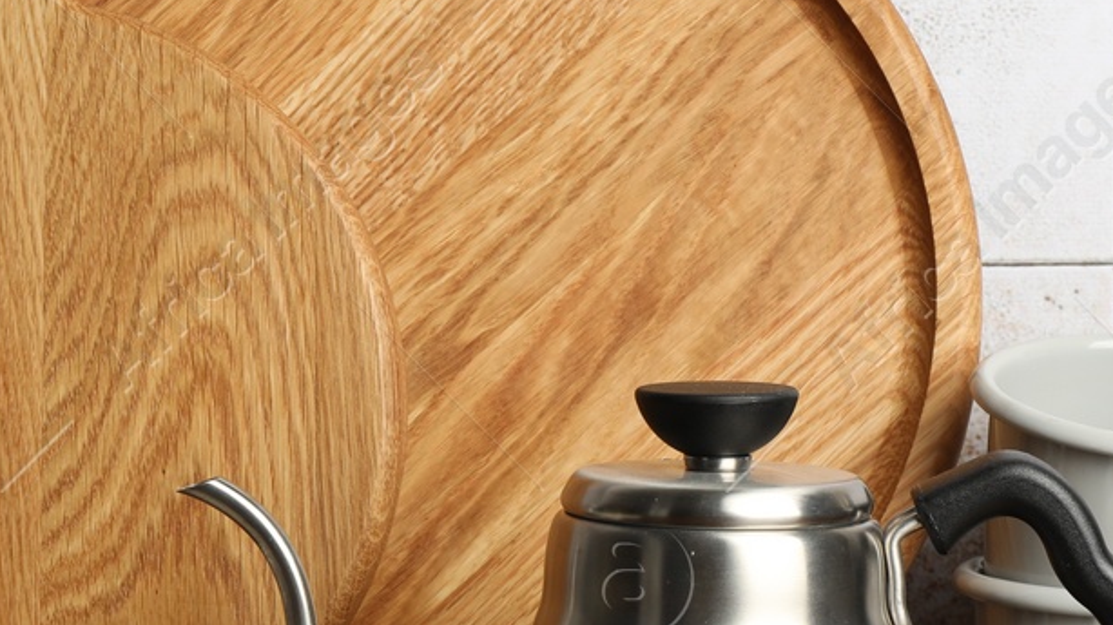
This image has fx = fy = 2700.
Q: Which is closer: the spot at column 896, row 57, the kettle lid?
A) the kettle lid
B) the spot at column 896, row 57
A: A
Q: From the camera, how far is the spot at column 232, row 348?
A) 129.4 cm
B) 85.2 cm
C) 56.1 cm
D) 37.0 cm
A: B
Q: Could you estimate how far the spot at column 91, row 538 is from the camera?
A) 85.3 cm
B) 59.8 cm
A: A
Q: What distance separates the kettle lid @ column 715, row 468 from the spot at column 232, row 348?
A) 17.9 cm
B) 27.5 cm
A: A
Q: So how far away from us is the spot at column 1079, row 142 in this picture?
A) 136.2 cm
B) 92.2 cm
A: B
